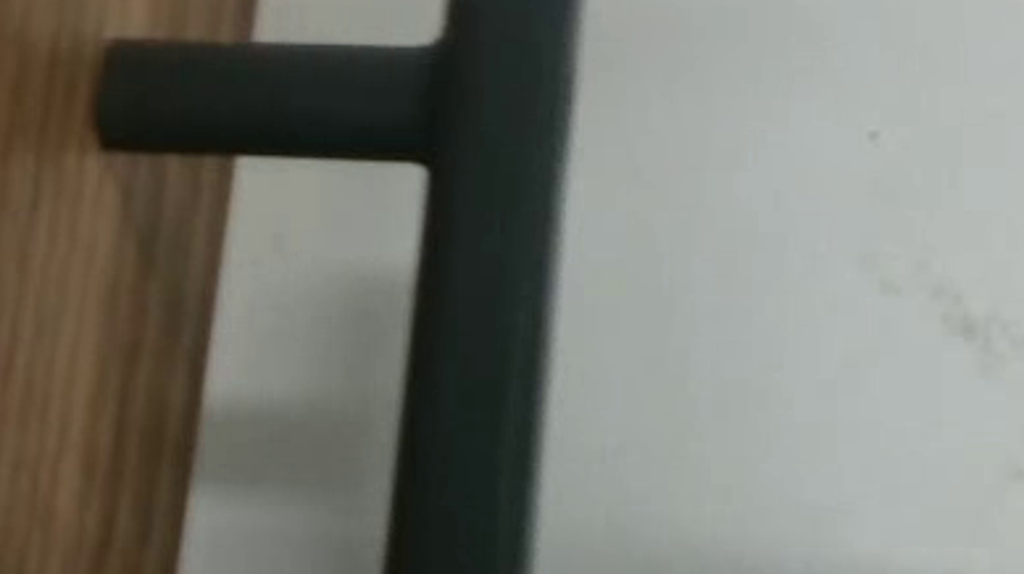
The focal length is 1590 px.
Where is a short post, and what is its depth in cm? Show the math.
Location: (272, 98)
Edge pixels: (265, 157), (267, 43)
Span in pixels = sqrt((267 - 265)**2 + (157 - 43)**2) = 114 px
Real span ~ 1.3 cm
Distance from the camera = focal length * real span / span in pixels = 1590 * 1.3 / 114 = 18.1 cm
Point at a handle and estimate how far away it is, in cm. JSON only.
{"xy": [477, 396], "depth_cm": 15.4}
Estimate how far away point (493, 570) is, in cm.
15.1
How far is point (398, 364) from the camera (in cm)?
25.0
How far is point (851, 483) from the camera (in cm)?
23.1
